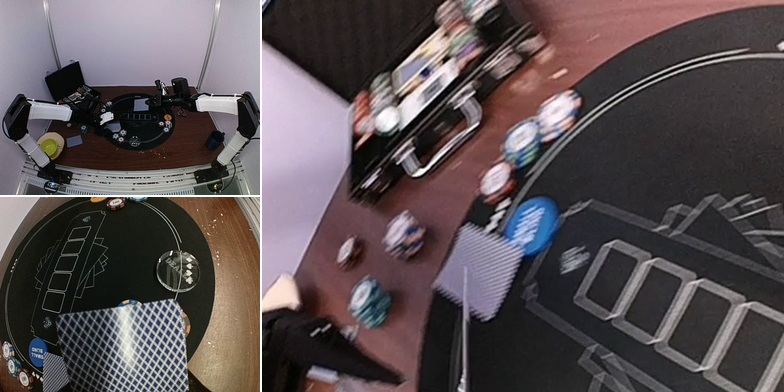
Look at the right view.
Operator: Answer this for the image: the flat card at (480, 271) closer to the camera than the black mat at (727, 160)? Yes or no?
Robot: No
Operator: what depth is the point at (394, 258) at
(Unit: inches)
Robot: 19 inches
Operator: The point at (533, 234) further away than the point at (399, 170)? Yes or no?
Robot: No
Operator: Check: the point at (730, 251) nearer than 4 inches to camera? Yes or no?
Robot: No
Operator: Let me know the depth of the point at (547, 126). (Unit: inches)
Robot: 16 inches
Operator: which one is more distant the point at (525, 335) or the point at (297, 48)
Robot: The point at (297, 48)
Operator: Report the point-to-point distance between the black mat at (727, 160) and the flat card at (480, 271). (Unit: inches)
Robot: 8 inches
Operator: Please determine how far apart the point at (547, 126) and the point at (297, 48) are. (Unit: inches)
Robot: 18 inches
